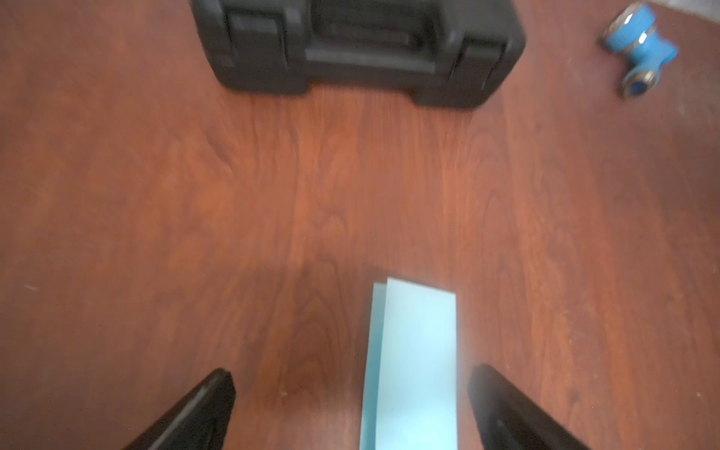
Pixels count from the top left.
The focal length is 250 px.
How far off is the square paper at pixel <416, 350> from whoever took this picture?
That's 14.6 cm.
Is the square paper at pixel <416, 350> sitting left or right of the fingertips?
Easy: right.
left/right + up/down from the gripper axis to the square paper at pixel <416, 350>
Move 3.6 cm right and 3.6 cm down.
